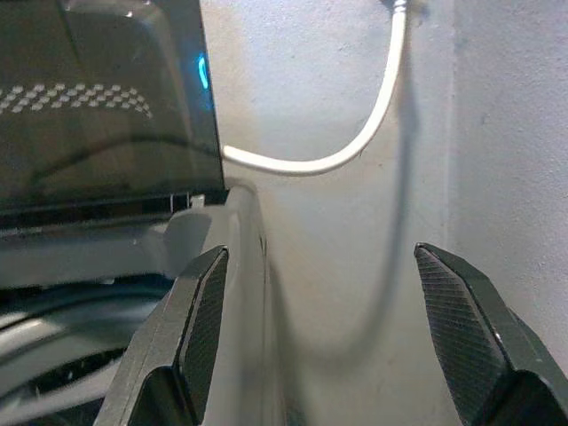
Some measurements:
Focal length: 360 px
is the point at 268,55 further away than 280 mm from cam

yes

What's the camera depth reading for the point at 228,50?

roughly 561 mm

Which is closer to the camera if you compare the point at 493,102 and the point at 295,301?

the point at 493,102

